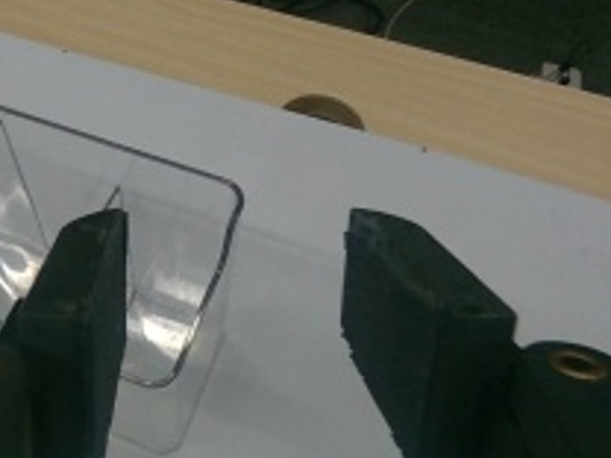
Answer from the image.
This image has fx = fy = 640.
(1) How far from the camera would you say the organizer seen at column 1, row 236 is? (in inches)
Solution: Around 8.6in.
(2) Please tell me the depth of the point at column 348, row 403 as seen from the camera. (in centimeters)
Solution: Around 26.2cm.
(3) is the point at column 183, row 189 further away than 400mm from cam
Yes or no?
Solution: No.
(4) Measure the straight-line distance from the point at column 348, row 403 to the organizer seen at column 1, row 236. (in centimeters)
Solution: Around 14.9cm.
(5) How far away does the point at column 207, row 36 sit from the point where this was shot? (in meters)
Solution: Around 0.389m.
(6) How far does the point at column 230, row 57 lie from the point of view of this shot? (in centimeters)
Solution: Around 38.3cm.
